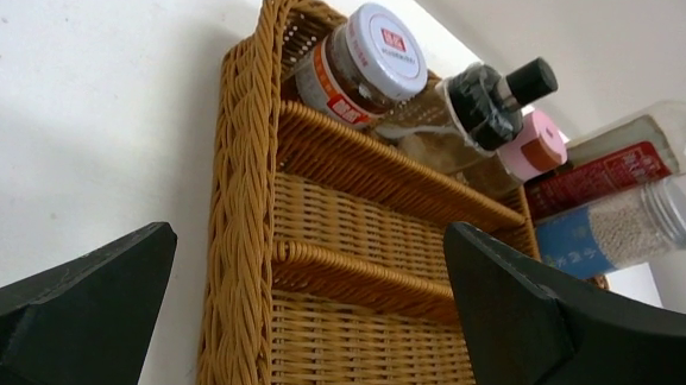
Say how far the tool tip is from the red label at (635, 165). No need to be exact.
352 mm
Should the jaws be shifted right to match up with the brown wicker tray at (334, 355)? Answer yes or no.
yes
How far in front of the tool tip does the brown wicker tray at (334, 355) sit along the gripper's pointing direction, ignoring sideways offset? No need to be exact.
13 mm
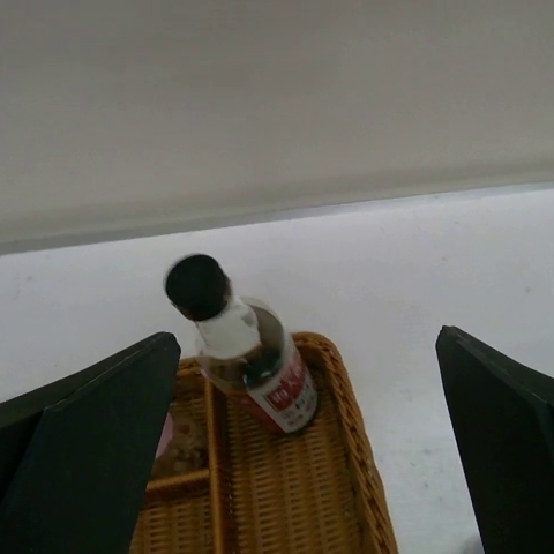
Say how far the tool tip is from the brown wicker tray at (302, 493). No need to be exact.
307 mm
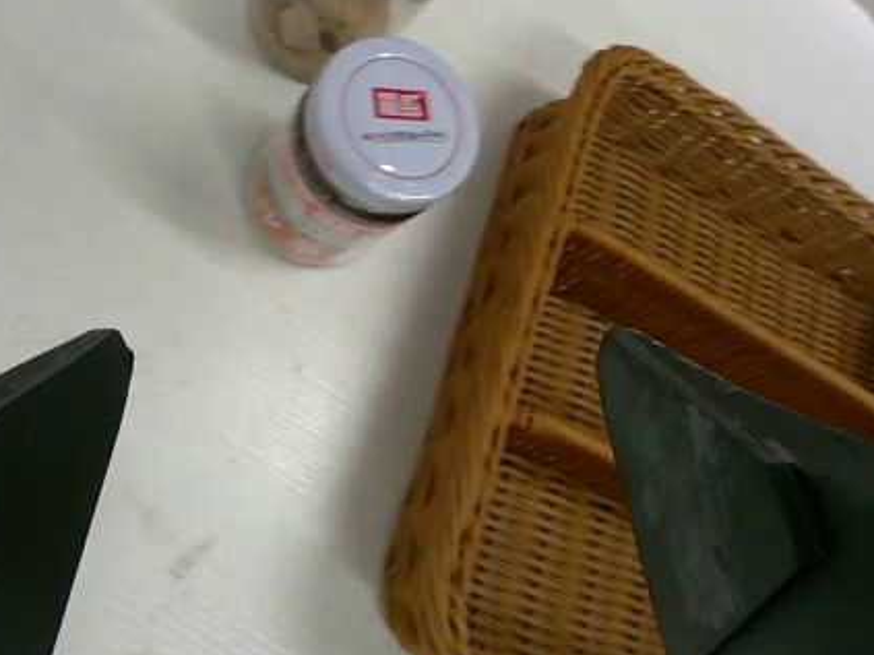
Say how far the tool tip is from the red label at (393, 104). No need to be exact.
140 mm
